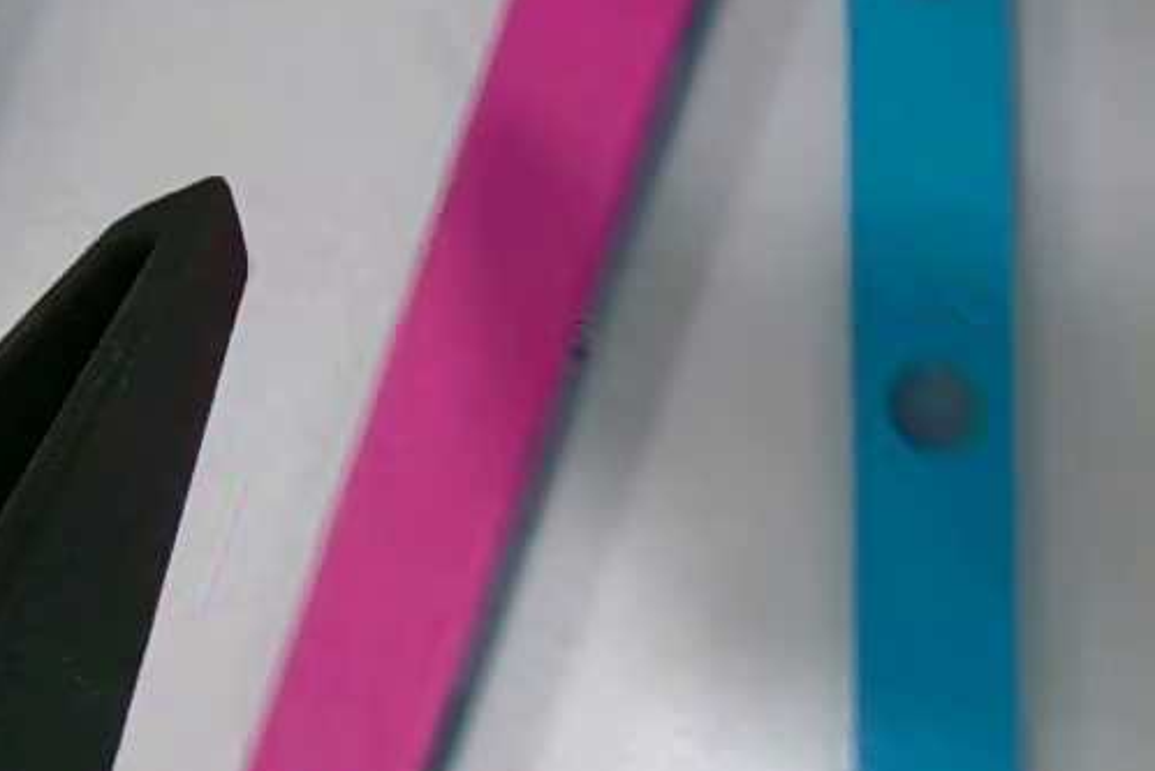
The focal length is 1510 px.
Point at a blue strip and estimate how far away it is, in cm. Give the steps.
Position in the image: (933, 167)
Opposite edges: (854, 410), (1012, 408)
Apparent size = √((1012 − 854)² + (410 − 408)²) = 158 px
Real size ≈ 1.7 cm
Distance from the camera = focal length × real size ÷ apparent size = 1510 × 1.7 ÷ 158 = 16.2 cm
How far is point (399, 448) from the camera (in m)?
0.17
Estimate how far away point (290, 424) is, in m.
0.18
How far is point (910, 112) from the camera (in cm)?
16.3
